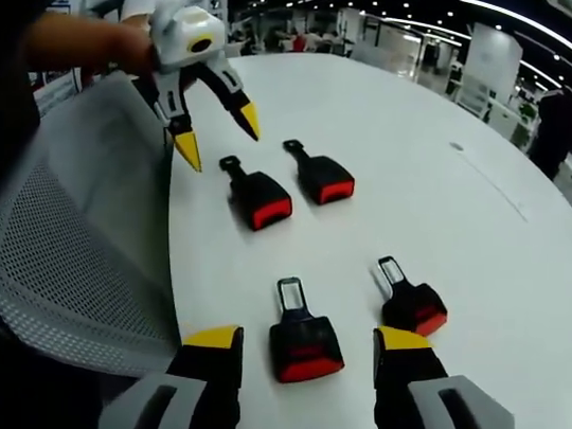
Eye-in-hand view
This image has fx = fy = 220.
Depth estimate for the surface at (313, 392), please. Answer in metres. Approximately 0.138 metres.
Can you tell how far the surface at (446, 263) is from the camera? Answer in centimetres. I'd estimate 21.6 centimetres.
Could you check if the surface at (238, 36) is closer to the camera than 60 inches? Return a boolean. False
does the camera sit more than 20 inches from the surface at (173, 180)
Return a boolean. False
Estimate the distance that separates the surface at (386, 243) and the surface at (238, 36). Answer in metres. They're about 5.208 metres apart.
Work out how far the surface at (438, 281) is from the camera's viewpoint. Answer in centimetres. Estimated at 20.1 centimetres.
